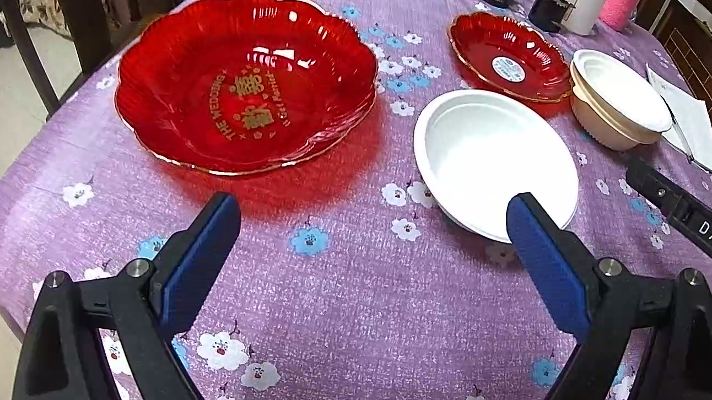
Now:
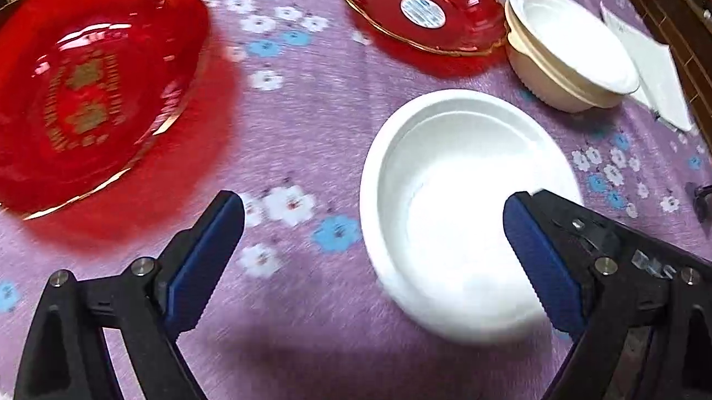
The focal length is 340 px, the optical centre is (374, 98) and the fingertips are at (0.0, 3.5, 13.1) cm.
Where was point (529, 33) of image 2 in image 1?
[588, 86]
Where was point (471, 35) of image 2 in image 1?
[544, 89]
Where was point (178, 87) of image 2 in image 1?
[346, 108]
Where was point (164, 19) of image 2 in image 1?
[328, 55]
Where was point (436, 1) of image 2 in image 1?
[517, 61]
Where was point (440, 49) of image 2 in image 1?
[525, 96]
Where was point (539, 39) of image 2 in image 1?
[596, 90]
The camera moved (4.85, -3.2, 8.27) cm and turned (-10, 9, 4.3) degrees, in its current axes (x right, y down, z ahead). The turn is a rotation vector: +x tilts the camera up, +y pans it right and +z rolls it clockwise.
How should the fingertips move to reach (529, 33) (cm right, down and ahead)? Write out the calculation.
Same point in image 1: (588, 86)
Lens distortion: large, but it mostly cancels out here
With the camera's turn undone = (588, 86) rotated by (10, -9, -4.3) degrees = (520, 16)
Shift in y = 16 − 33 = -17 px
Pixels from centre = 16 − 98 = -82 px
Depth = (focal length × move down − pixels from centre × move ahead) ÷ shift = (340 × (-3.2) − (-82) × 8.27) ÷ (-17) = (-1088 − (-678.14)) ÷ (-17) = -409.86 ÷ (-17) = 24.1 cm
Right of the camera ≈ 12.1 cm
Down from the camera ≈ -5.0 cm
Offset = (right, down, depth) − fingertips = (12.1, -5.0, 24.1) − (0.0, 3.5, 13.1) = (12.1, -8.5, 11.0) cm
Between the fingers? no
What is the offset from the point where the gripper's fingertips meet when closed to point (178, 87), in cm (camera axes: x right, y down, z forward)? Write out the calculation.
Same point in image 1: (346, 108)
Lens distortion: too large to triangulate
Depth by eye ≈ 16.0 cm
Right of the camera ≈ -10.5 cm
Down from the camera ≈ -0.6 cm
Offset = (right, down, depth) − fingertips = (-10.5, -0.6, 16.0) − (0.0, 3.5, 13.1) = (-10.5, -4.1, 2.9) cm
Between the fingers? no
